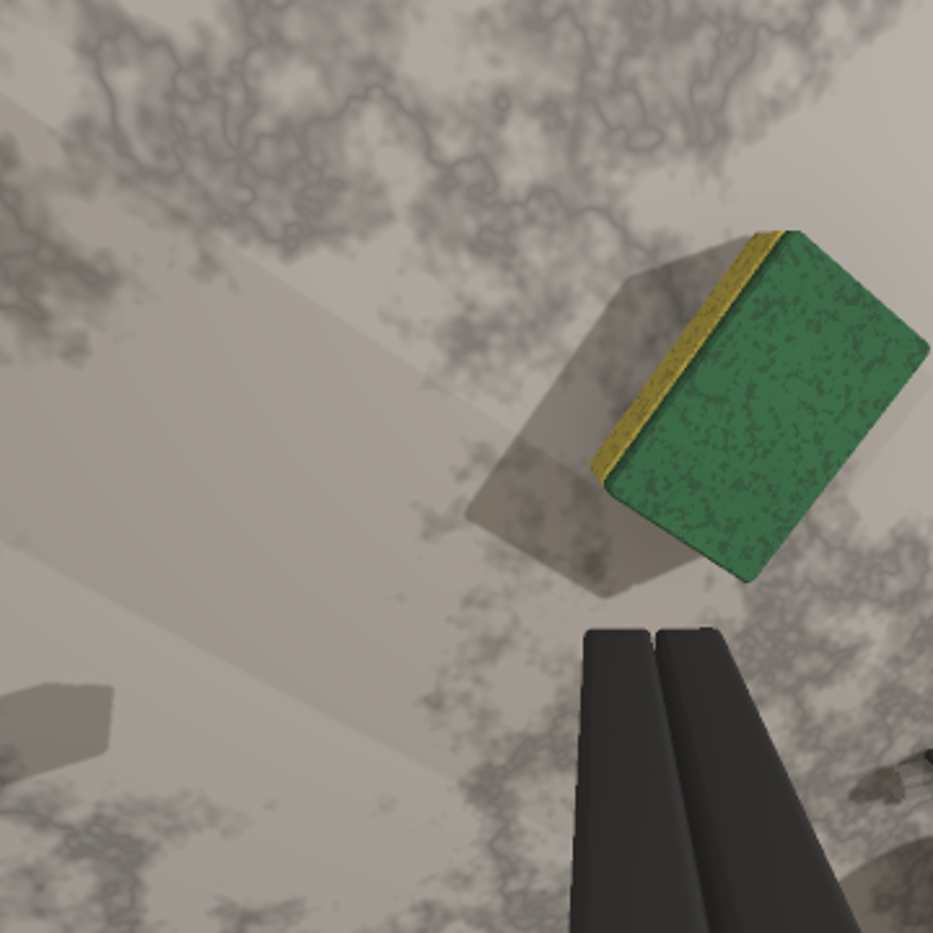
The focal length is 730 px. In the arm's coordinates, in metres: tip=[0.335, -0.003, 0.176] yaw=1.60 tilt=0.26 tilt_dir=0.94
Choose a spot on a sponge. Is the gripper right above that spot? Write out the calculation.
Sponge: at (758, 403)
Spot straight below the gripper: (569, 512)
Gap right in the picture ≈ 0.048 m
Gap up in the picture ≈ 0.038 m
Picture right, in the arm's axes = (cos(yaw), sin(yaw)) = (cos(1.60), sin(1.60)) = (-0.029, 1.000)
Picture up, in the arm's axes = (-sin(yaw), cos(yaw)) = (-1.000, -0.029)
Move = gap right × picture right + gap up × picture up = 0.048 × (-0.029, 1.000) + 0.038 × (-1.000, -0.029) = (-0.039, 0.047) m
Target = tip + move = (0.335, -0.003) + (-0.039, 0.047) = (0.296, 0.044) m
Distance to move = √((-0.039)² + 0.047²) = 0.061 m
Lined up (within 0.02 m)? 0.061 ≥ 0.02, so no
